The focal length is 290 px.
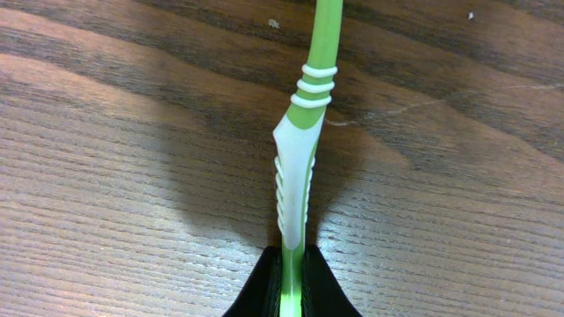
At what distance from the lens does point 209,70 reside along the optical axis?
0.07m

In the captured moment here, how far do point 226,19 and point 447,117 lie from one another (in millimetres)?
63

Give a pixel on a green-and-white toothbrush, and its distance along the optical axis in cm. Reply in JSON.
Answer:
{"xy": [298, 190], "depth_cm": 8.0}

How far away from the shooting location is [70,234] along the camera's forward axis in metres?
0.10

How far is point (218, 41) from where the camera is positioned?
7.1 cm

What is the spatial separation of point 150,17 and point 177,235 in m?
0.07

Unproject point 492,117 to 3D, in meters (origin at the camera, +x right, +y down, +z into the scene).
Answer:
(0.057, -0.011, 0.077)

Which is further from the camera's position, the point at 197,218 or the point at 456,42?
the point at 197,218

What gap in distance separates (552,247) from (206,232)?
116 mm

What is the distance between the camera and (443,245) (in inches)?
3.77

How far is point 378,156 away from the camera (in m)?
0.08

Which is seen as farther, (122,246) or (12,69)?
(122,246)

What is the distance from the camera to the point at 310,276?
0.07 meters

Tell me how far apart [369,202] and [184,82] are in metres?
0.06

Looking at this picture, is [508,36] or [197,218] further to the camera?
[197,218]

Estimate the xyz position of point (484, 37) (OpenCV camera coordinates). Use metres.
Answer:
(0.049, -0.030, 0.069)

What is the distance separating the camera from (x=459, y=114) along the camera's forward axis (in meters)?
0.08

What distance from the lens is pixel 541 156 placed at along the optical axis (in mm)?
82
